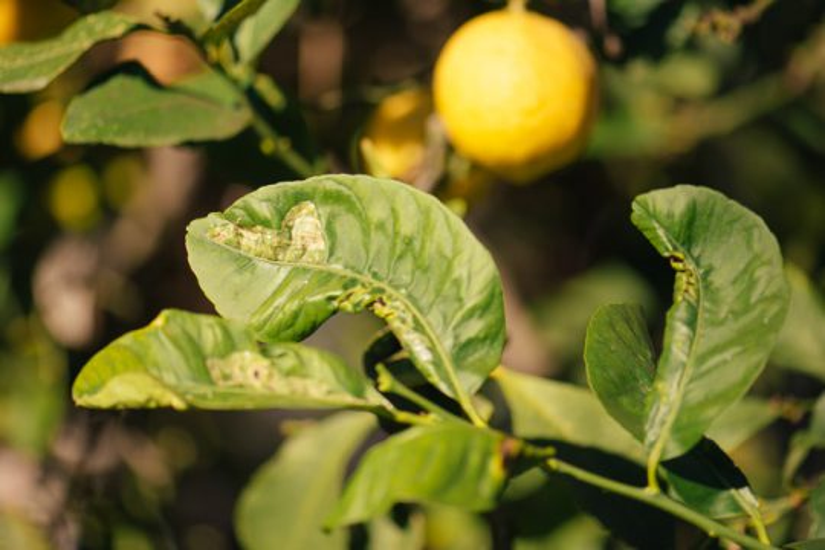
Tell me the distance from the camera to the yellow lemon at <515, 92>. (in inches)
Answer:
approximately 20.4 in
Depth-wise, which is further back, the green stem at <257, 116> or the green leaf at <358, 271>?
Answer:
the green stem
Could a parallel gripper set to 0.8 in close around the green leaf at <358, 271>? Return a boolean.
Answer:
false
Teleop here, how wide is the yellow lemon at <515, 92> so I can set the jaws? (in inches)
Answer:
approximately 2.3 in
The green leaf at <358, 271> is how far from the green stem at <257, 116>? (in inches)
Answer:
approximately 5.2 in
